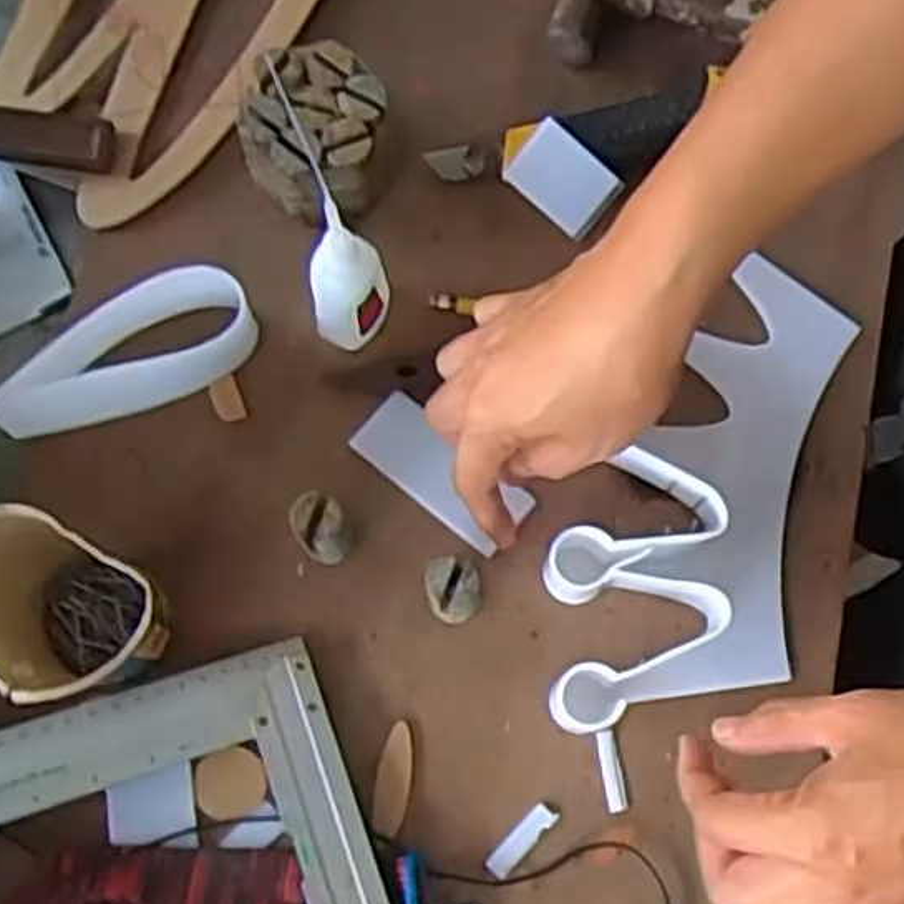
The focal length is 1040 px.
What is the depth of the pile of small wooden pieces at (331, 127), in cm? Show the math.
Opposite edges: (315, 41), (315, 226)
Physical size ≈ 9.5 cm
Apparent size = 226 - 41 = 185 px
Distance = focal length · physical size / apparent size = 1040 · 9.5 / 185 = 53.4 cm
